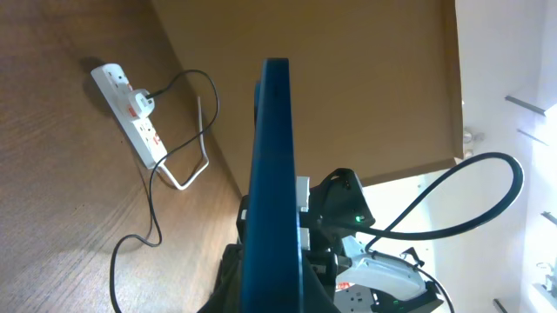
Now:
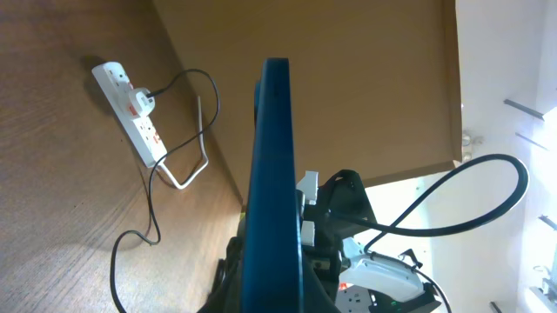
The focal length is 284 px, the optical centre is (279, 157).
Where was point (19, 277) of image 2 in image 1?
[20, 280]
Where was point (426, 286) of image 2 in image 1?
[428, 285]
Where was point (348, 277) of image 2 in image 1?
[350, 277]
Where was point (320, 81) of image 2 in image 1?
[320, 80]
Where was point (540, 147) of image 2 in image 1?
[541, 143]
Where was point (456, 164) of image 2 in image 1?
[457, 162]
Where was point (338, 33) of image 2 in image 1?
[338, 32]
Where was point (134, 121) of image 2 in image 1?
[134, 122]
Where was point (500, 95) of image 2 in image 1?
[501, 92]
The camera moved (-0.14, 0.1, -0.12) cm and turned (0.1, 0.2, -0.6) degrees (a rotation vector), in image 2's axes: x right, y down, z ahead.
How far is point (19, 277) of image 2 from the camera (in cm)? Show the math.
Match in image 1: (20, 280)
Lens distortion: small
Corrected for the turn = (20, 280) rotated by (-0.1, -0.2, 0.6) degrees = (17, 278)
Disparity in x = 17 - 19 = -2 px, too small to triangulate
Depth ≈ 29.7 cm
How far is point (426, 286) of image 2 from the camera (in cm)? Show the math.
Match in image 1: (428, 285)
Lens distortion: small
Corrected for the turn = (428, 285) rotated by (-0.1, -0.2, 0.6) degrees = (426, 287)
Disparity in y = 287 - 286 = 1 px, too small to triangulate
Depth ≈ 43.7 cm
